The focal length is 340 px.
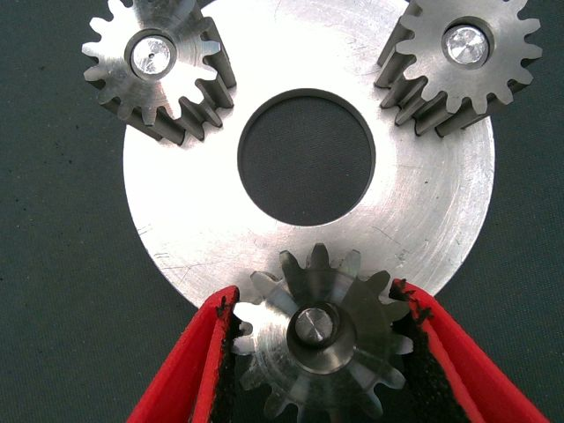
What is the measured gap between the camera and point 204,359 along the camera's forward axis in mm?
77

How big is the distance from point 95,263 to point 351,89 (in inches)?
4.75

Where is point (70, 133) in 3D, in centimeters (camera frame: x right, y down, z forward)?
(-8.8, -3.0, 13.6)

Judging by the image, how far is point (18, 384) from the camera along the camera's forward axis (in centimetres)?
13.0

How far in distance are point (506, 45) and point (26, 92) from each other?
6.93 inches

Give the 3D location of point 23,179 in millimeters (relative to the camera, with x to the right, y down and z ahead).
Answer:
(-107, -11, 136)

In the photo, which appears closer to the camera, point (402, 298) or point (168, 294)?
point (402, 298)

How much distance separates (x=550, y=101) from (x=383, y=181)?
2.98 inches

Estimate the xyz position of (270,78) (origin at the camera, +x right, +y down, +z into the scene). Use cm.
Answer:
(-0.7, -4.8, 12.8)

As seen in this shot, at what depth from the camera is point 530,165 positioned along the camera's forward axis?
0.13 metres

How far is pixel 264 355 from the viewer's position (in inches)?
3.05

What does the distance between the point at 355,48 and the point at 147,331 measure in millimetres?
136

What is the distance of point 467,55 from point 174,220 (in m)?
0.11

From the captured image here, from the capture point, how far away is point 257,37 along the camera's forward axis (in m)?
0.13

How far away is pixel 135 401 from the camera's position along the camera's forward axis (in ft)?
0.43

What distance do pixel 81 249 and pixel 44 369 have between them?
0.159ft

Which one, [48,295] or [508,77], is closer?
[508,77]

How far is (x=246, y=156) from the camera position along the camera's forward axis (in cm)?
13.2

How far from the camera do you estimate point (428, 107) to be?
111 mm

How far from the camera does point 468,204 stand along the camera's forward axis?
12.6 centimetres

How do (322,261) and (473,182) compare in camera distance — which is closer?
(322,261)
